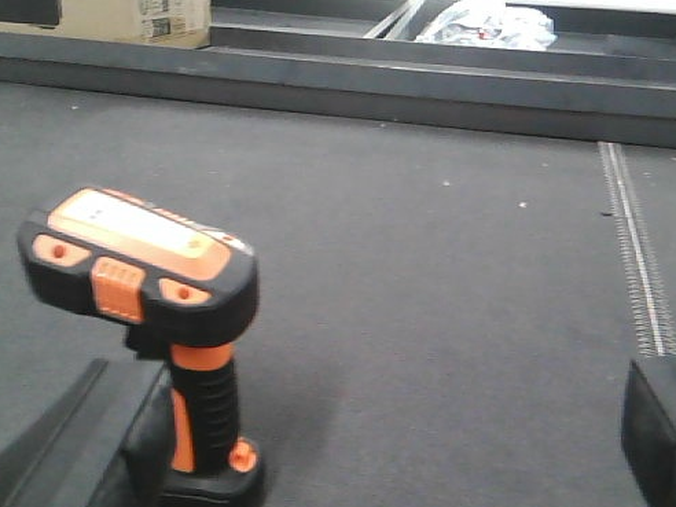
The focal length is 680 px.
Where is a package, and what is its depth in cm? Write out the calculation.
Location: (481, 21)
Endpoints: (437, 17), (552, 25)
Apparent size = sqrt((552 - 437)^2 + (25 - 17)^2) = 115 px
Physical size ≈ 27.5 cm
Depth = focal length * physical size / apparent size = 680 * 27.5 / 115 = 162.6 cm
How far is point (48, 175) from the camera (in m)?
0.77
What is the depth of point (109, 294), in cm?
30.7
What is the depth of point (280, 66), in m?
0.94
